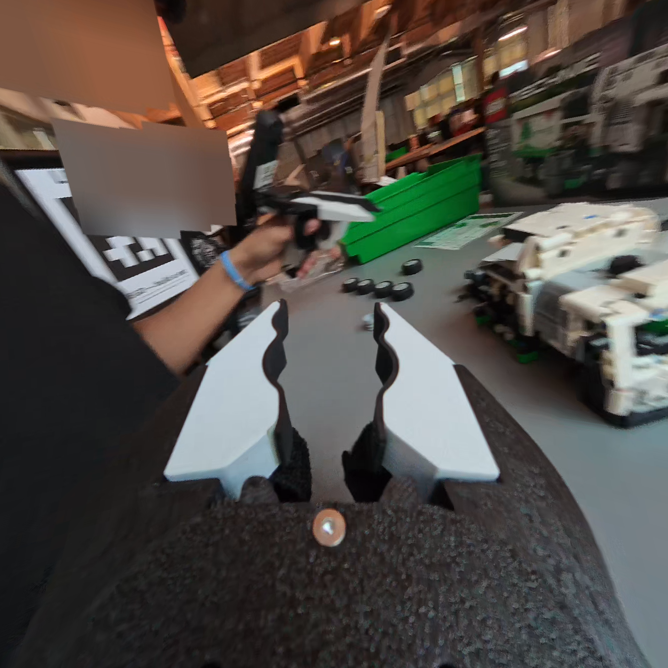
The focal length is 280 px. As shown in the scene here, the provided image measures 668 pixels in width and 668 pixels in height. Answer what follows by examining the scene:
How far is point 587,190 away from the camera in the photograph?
1.306ft

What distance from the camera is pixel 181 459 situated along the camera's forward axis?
0.212 feet

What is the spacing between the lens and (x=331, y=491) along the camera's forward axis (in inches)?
7.33

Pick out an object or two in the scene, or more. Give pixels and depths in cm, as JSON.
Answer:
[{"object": "truck", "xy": [578, 307], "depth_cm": 14.7}]

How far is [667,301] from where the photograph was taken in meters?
0.127

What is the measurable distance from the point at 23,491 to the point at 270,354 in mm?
196

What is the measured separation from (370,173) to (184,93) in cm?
315.8

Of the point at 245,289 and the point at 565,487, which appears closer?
the point at 565,487

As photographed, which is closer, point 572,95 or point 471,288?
point 471,288

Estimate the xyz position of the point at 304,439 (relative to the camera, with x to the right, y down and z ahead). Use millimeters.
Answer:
(-25, 88, 234)

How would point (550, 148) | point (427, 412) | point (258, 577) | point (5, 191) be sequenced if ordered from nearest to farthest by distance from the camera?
point (258, 577) → point (427, 412) → point (5, 191) → point (550, 148)

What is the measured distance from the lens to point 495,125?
47.2 cm

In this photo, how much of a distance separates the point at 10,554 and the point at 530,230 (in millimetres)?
360

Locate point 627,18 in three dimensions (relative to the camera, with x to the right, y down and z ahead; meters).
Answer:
(0.308, -0.330, 0.294)

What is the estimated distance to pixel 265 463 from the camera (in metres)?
0.070

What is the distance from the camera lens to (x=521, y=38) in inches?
189.09

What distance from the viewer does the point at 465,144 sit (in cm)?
305.9

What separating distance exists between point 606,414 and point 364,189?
1.514 m
